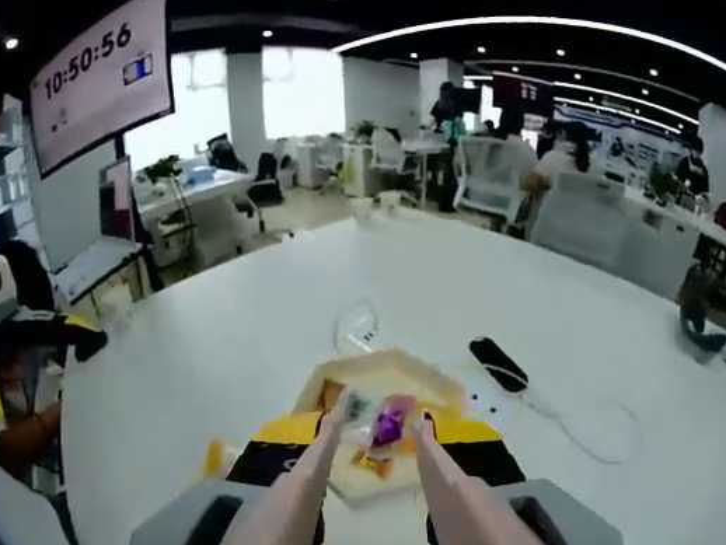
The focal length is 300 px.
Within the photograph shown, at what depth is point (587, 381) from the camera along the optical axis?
0.378 metres

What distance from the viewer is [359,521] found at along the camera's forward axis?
8.90 inches

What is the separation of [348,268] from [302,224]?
7.941 feet

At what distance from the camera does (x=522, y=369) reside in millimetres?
422

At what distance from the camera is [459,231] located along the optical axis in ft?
3.075

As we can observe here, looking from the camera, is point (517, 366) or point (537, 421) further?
point (517, 366)

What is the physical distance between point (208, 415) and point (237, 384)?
71 millimetres

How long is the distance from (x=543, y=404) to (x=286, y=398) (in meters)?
0.382

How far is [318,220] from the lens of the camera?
122.74 inches

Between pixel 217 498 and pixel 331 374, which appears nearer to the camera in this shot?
pixel 217 498

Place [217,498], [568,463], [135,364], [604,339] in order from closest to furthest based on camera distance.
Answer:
[217,498] < [568,463] < [135,364] < [604,339]

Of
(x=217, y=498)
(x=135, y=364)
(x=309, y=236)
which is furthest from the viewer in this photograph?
(x=309, y=236)

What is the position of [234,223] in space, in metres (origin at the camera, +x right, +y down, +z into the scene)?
(-1.170, -0.446, 2.496)

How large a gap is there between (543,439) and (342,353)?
0.336 metres

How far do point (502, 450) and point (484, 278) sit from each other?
0.663 meters

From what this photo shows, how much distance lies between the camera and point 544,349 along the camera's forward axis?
45.9 centimetres

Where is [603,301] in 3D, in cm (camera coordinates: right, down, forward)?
(62.5, 7.6, 58.2)

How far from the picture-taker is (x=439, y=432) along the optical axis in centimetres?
8.5

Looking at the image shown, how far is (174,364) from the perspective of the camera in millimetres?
414

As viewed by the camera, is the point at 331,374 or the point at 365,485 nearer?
the point at 365,485

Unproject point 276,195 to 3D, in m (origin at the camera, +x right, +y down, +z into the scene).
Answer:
(-0.693, -0.616, 2.247)

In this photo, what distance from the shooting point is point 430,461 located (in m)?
0.074

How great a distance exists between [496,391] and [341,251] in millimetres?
529
